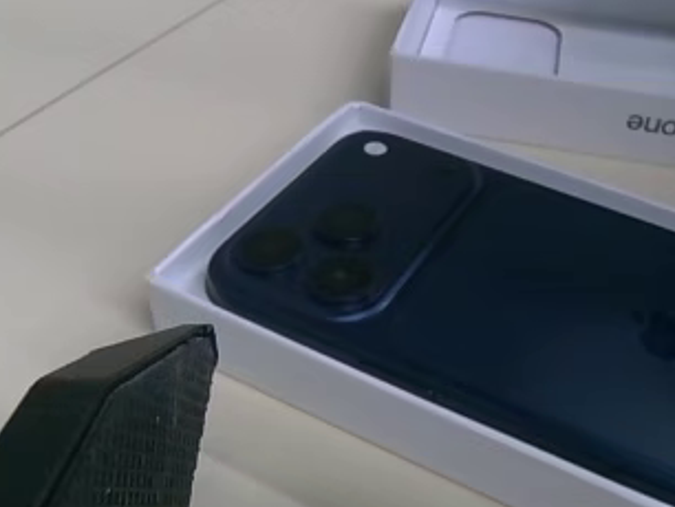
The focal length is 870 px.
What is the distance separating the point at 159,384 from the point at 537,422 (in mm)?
102

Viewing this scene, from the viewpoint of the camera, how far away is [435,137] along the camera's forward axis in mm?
248

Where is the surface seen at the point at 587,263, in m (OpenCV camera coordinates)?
(0.061, 0.003, 0.206)

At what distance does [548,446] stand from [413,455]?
30mm

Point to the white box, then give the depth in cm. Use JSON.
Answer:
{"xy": [548, 492], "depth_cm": 16.5}

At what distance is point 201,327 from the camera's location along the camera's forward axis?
100mm

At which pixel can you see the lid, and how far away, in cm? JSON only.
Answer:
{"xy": [654, 120], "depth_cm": 26.4}

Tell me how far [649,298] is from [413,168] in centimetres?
7.2

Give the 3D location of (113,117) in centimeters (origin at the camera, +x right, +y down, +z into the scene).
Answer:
(-7.1, -4.3, 28.9)

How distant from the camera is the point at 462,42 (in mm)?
332

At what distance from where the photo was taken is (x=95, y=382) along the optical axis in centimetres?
7.8

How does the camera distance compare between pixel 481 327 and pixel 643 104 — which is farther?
pixel 643 104

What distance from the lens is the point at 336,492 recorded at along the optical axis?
17.8cm

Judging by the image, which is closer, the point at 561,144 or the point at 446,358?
the point at 446,358

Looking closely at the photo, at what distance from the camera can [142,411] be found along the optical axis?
82mm

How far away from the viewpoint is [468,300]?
19.6 cm

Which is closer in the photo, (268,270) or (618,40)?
(268,270)

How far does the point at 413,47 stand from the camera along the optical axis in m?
0.306

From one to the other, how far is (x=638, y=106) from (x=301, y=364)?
14.4cm
